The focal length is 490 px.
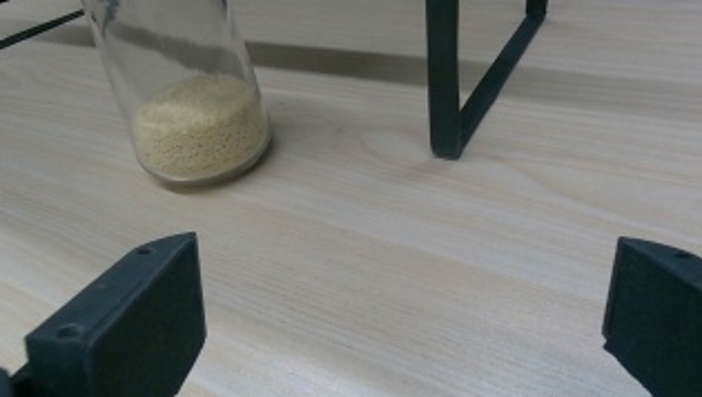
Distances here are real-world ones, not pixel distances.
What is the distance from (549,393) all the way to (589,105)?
0.126 metres

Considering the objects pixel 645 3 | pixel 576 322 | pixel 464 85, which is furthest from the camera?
pixel 645 3

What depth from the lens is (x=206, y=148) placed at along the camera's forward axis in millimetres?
159

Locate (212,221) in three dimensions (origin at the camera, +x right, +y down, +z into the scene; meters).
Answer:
(-0.043, 0.007, 0.153)

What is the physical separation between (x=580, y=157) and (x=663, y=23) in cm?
13.3

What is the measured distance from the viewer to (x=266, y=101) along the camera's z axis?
0.220m

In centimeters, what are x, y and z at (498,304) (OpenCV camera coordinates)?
(3.5, 2.5, 11.3)

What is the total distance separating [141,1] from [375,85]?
0.350 ft

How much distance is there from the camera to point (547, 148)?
16.4cm

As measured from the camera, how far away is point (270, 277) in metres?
0.130

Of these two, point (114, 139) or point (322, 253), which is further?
point (114, 139)

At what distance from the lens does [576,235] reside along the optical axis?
0.128 metres

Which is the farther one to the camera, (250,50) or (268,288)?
(250,50)

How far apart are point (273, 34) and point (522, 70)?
152mm

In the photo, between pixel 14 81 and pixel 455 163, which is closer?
pixel 455 163

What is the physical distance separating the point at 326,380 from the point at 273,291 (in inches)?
1.23

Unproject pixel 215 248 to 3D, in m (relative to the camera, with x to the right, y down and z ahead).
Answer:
(-0.040, 0.015, 0.142)

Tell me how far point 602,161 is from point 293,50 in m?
0.173

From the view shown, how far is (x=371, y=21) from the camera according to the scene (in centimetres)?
29.3

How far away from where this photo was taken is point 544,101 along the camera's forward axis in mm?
189

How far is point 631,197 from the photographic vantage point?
0.138 m

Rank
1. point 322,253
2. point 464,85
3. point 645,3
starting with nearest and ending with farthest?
1. point 322,253
2. point 464,85
3. point 645,3

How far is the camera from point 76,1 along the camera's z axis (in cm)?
43.3
